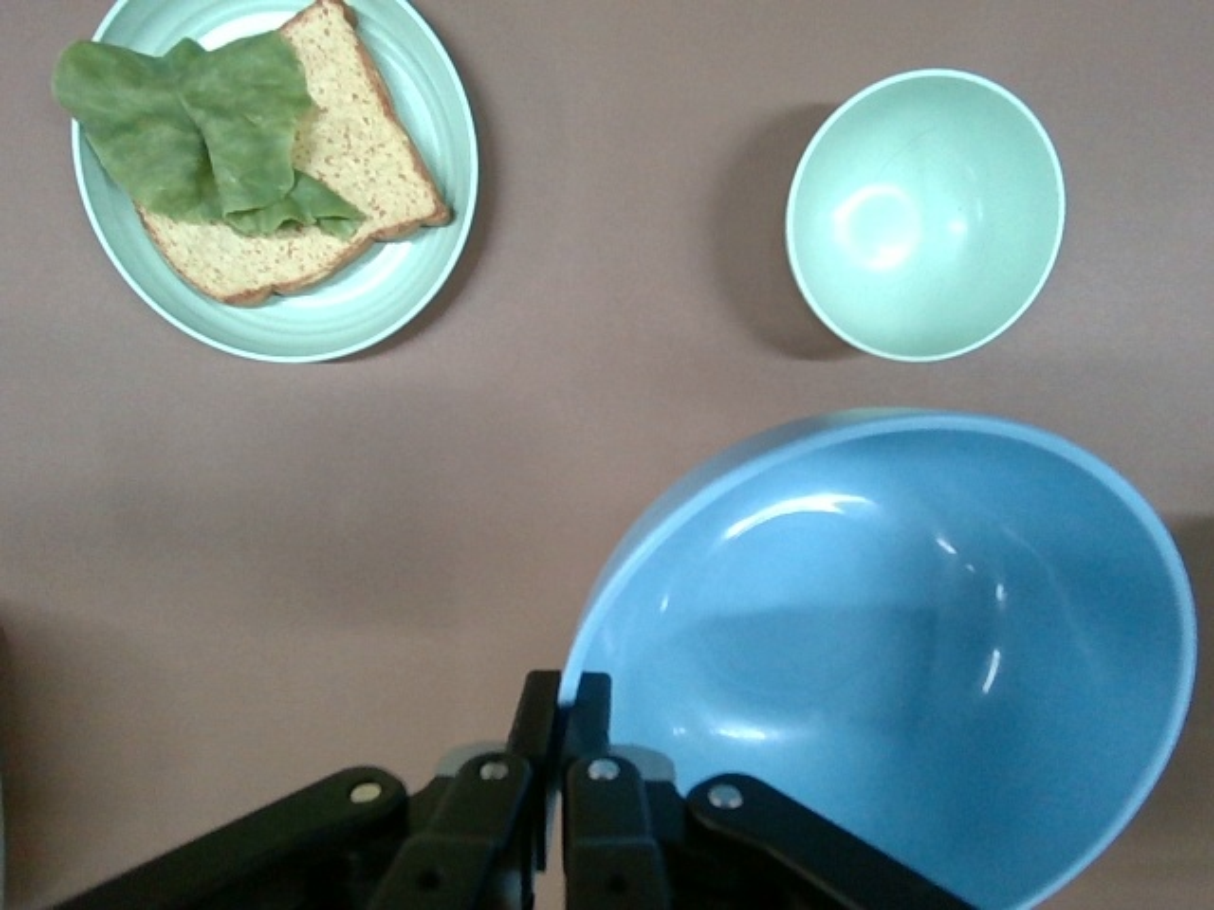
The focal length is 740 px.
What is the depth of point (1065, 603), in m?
0.164
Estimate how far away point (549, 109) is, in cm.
38.5
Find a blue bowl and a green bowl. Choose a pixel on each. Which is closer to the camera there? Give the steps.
Blue bowl: pixel (907, 617), depth ~ 18.7 cm
Green bowl: pixel (930, 198), depth ~ 38.8 cm
Compare the depths: 18.7 < 38.8
Answer: blue bowl
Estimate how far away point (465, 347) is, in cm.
40.7
